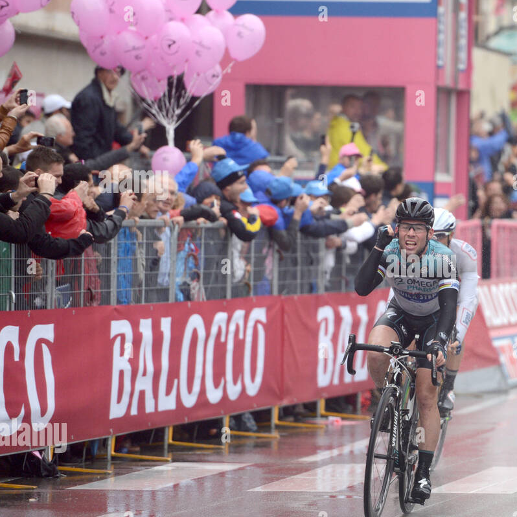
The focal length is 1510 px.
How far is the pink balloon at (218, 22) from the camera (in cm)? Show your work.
Opposite edges: (207, 12), (228, 29)
True span ≈ 27.8 cm
Span in the image = sqrt((228 - 207)^2 + (29 - 12)^2) = 27 px
Distance from the camera = focal length * true span / span in the image = 1510 * 27.8 / 27 = 1554.7 cm
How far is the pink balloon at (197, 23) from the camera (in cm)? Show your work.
Opposite edges: (188, 30), (207, 19)
True span ≈ 21.5 cm
Span in the image = sqrt((207 - 188)^2 + (30 - 19)^2) = 22 px
Distance from the camera = focal length * true span / span in the image = 1510 * 21.5 / 22 = 1475.7 cm
